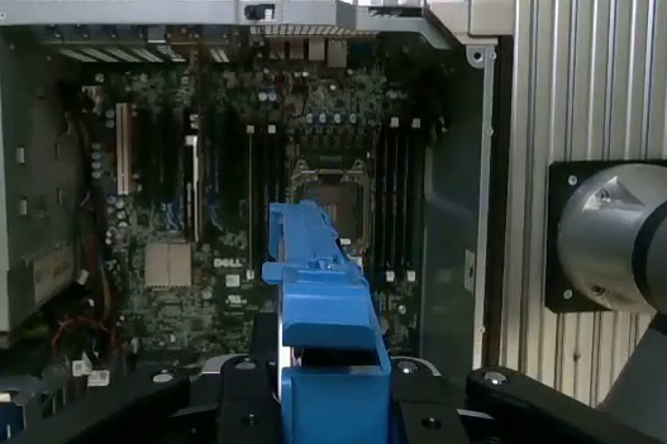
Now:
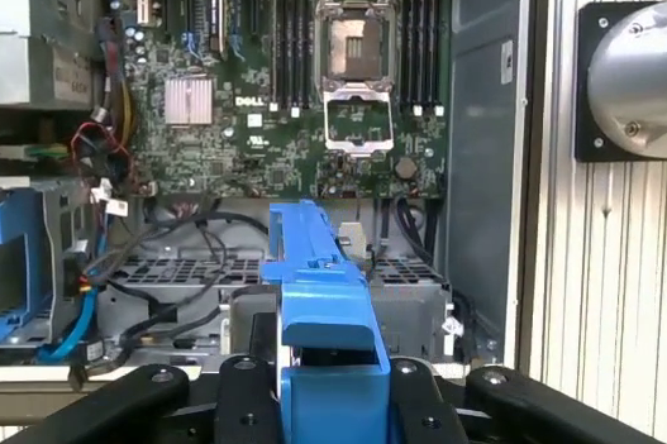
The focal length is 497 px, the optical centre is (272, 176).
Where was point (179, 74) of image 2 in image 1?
[159, 237]
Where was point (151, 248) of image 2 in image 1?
hidden
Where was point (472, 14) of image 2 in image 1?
[442, 193]
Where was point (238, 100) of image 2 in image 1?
[216, 262]
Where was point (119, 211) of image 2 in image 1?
[101, 382]
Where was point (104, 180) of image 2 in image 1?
[85, 355]
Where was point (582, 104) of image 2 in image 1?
[552, 256]
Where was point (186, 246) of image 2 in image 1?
hidden
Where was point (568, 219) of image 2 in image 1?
[540, 364]
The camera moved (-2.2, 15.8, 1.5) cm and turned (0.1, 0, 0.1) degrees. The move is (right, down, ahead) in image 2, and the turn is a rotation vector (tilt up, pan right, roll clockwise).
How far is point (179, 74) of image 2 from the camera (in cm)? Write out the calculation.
In image 1: (159, 237)
Lens distortion: small
Corrected for the turn = (159, 237) rotated by (-0.1, 0, -0.1) degrees = (159, 238)
Disparity in y = 238 - 74 = 164 px
Pixels from centre = 238 - 176 = 62 px
Depth = (focal length * move down - pixels from centre * move ahead) / disparity = (497 * 15.8 - 62 * 1.5) / 164 = (7852.6 - 93) / 164 = 7759.6 / 164 = 47.3 cm
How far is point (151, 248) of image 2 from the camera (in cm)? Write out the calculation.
In image 1: hidden, so can't triangulate
Depth by eye ≈ 49.8 cm
